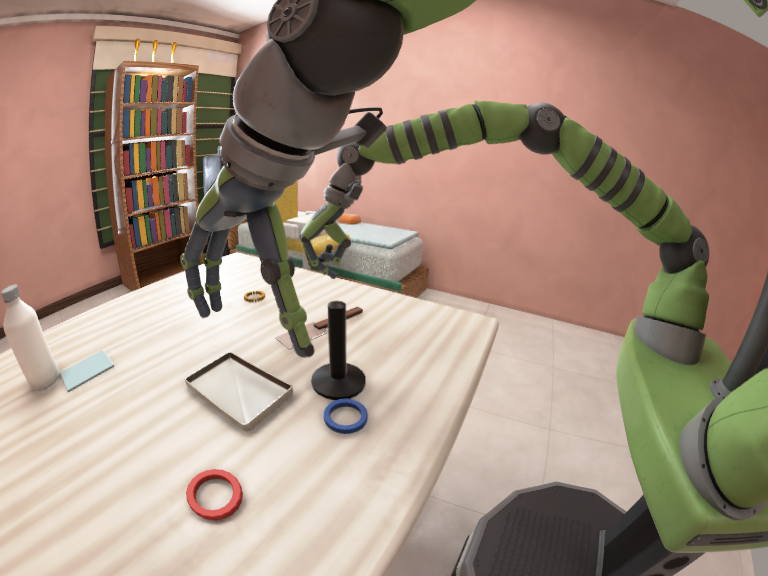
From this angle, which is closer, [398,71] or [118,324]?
[118,324]

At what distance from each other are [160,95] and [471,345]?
10.699 ft

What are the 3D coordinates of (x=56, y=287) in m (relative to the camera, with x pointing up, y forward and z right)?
(0.005, 1.978, -3.250)

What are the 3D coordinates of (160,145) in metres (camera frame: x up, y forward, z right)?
(1.334, 2.274, -2.092)

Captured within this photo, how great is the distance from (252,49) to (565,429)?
4781mm

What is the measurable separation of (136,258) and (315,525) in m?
3.61

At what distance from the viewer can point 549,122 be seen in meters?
0.46

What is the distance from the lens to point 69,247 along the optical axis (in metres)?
2.05

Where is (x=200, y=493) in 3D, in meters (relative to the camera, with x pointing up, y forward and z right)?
(-0.270, 0.311, -0.241)

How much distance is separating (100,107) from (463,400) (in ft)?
12.37

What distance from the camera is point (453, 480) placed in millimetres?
1146

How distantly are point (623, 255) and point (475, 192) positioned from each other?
4.462 ft

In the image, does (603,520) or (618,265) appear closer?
(603,520)

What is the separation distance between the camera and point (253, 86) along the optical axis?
133mm

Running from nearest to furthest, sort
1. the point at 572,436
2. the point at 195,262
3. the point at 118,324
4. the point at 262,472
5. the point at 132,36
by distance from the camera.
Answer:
the point at 195,262
the point at 262,472
the point at 118,324
the point at 572,436
the point at 132,36

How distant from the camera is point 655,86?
57.87 inches

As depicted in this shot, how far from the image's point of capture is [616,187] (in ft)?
1.48

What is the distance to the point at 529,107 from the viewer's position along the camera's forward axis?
1.576ft

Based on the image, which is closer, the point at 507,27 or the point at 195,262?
the point at 195,262

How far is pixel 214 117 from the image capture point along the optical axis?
3190 millimetres

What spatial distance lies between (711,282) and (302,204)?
413.7cm

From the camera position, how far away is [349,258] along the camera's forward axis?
250.0 cm

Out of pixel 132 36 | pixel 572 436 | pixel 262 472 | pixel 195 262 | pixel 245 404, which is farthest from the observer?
pixel 132 36
